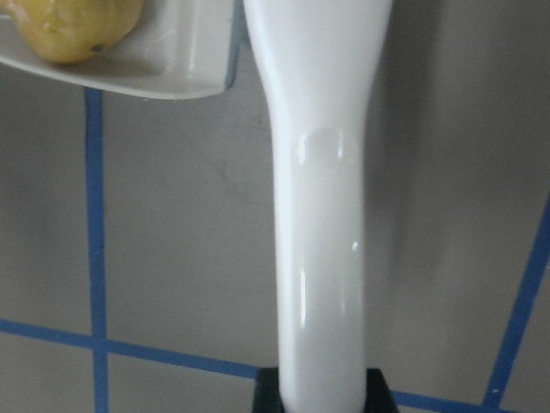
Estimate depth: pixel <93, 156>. approximately 10.7 in
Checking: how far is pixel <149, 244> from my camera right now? approximately 11.2 in
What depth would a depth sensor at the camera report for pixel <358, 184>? approximately 5.2 in
